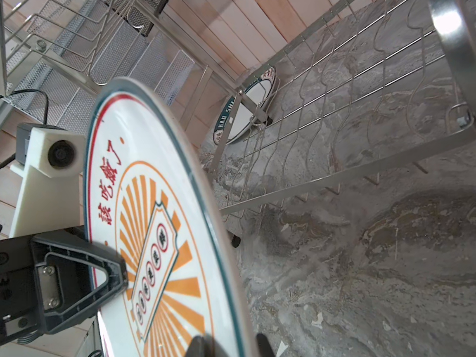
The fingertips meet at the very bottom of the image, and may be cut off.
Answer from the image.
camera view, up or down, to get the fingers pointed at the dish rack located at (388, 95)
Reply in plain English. To point right at the dish rack located at (388, 95), the image-frame shift for the gripper is up.
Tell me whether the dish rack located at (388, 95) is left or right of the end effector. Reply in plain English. With the gripper as reference, the dish rack located at (388, 95) sits to the right.
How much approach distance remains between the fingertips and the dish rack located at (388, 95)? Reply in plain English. The axial distance from the jaws to the dish rack located at (388, 95) is 281 mm.
